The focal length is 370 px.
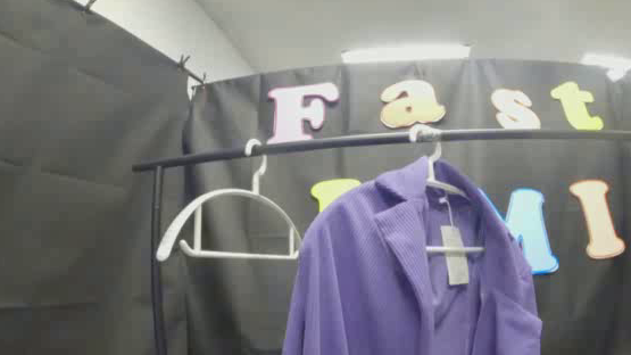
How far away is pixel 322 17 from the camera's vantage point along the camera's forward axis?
2.793 metres

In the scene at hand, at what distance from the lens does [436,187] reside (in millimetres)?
492

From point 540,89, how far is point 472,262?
3.510ft

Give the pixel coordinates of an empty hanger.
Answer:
[226, 226]

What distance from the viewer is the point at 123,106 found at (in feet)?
3.901

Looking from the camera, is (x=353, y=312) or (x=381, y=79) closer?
(x=353, y=312)

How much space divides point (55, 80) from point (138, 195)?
1.795 feet

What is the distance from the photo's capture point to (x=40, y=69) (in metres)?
0.837

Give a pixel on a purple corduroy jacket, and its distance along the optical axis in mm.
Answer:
(391,346), 345 mm

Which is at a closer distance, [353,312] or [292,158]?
[353,312]

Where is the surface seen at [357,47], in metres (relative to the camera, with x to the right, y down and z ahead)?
(0.377, -1.375, 3.152)

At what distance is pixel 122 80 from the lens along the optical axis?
120.0 centimetres

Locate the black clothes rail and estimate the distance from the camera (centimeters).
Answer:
(391, 139), 52.4 centimeters

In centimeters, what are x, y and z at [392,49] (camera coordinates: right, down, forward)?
(69.4, -135.2, 311.2)

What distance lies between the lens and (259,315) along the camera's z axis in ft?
3.226

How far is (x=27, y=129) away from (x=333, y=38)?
2753 millimetres

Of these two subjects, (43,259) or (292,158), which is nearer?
(43,259)

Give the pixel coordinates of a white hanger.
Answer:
(455,252)

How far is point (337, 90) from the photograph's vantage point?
143.2 cm

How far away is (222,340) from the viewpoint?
0.991m

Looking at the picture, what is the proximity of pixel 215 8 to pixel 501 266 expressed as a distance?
3.013 m
